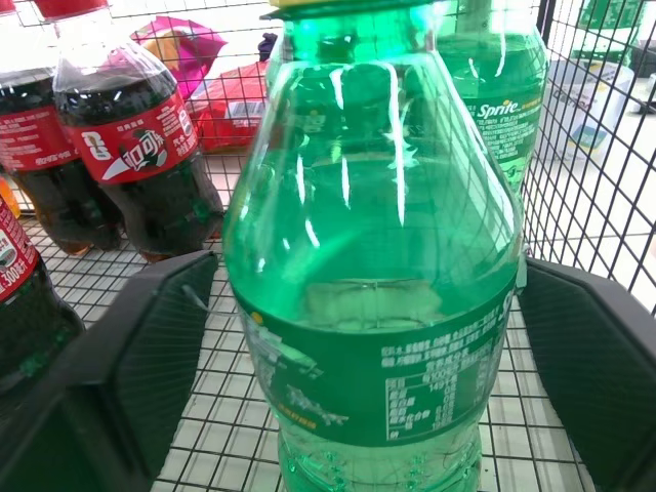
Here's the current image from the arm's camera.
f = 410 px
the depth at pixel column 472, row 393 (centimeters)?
7.8 cm
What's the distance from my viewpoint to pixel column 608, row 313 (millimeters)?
65 mm
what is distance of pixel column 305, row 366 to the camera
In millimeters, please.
72 mm
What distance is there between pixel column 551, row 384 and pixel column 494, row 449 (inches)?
3.9 in
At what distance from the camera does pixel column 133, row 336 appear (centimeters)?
6.0 cm
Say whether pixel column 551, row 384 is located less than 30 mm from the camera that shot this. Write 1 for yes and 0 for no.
0
